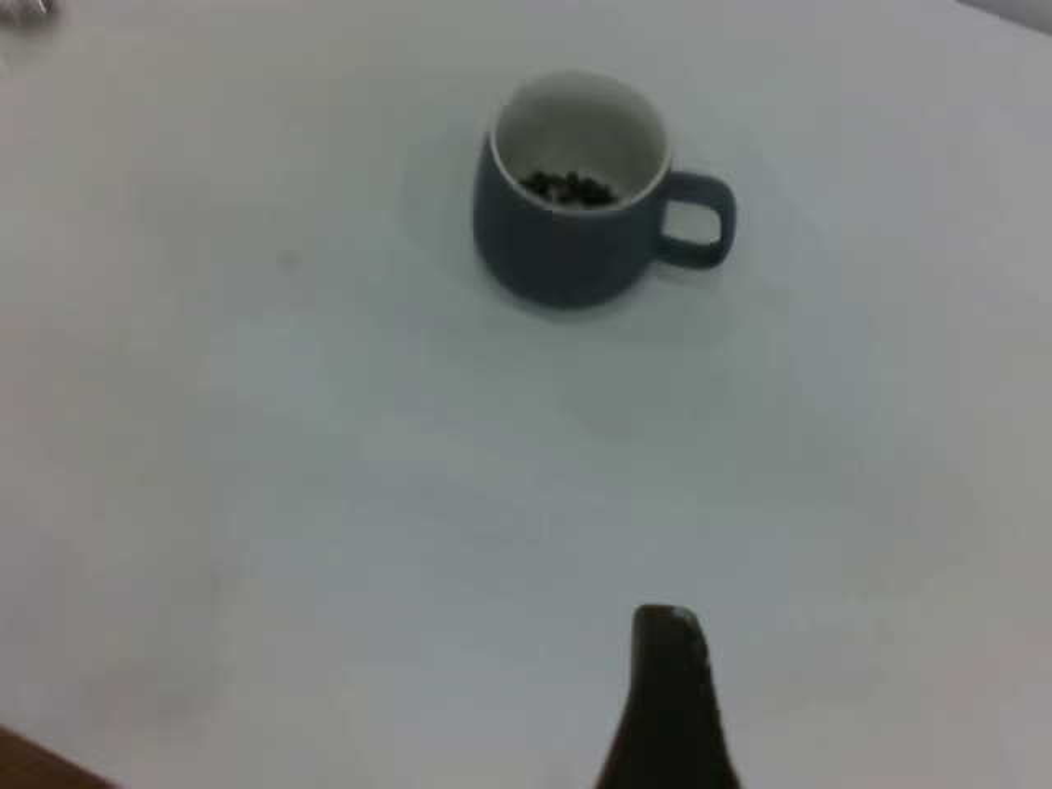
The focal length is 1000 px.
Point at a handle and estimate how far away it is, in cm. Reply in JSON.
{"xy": [702, 189], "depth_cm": 47.5}
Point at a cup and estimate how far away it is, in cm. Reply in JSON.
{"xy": [585, 124], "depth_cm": 47.0}
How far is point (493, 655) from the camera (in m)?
0.426
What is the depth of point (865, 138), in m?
0.547
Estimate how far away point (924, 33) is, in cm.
57.9
